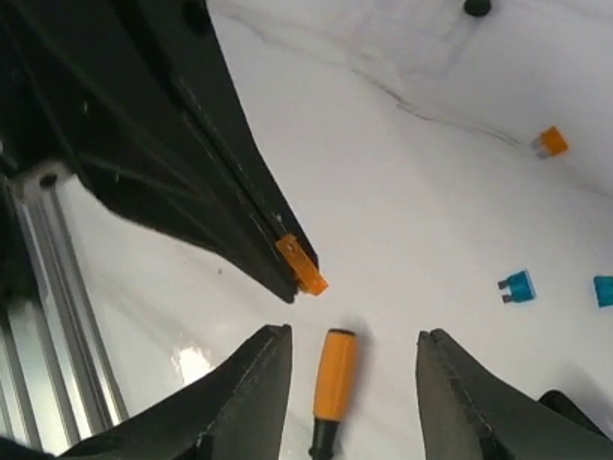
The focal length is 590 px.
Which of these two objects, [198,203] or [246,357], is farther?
[198,203]

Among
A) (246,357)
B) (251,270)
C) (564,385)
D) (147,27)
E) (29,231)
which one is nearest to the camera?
(246,357)

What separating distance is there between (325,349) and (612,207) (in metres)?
0.202

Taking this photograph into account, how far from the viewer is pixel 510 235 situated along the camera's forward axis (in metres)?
0.373

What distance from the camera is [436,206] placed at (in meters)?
0.397

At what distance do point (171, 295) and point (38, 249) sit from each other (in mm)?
133

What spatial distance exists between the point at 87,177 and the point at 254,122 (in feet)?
0.931

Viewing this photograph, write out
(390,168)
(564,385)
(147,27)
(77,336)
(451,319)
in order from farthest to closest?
(77,336)
(390,168)
(451,319)
(564,385)
(147,27)

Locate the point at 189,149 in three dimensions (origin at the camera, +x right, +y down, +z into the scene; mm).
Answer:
(-31, -22, 166)

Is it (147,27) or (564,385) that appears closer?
(147,27)

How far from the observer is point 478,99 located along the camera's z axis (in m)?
0.415

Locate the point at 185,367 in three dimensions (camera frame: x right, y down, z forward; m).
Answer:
(-0.084, 0.097, 0.416)

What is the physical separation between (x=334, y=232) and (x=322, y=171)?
0.050m

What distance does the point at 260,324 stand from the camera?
1.338 feet

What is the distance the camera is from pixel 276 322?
15.92 inches

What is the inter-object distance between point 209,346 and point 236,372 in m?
0.317

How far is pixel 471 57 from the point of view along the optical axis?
1.407 ft

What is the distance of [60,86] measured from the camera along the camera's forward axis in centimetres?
17.4

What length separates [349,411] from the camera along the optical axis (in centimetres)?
36.6

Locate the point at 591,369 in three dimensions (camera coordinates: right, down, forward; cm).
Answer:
(16.8, 8.2, 32.8)

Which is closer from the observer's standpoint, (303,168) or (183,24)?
(183,24)

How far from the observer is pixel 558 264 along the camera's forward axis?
0.356 metres

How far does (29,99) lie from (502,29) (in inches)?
13.82
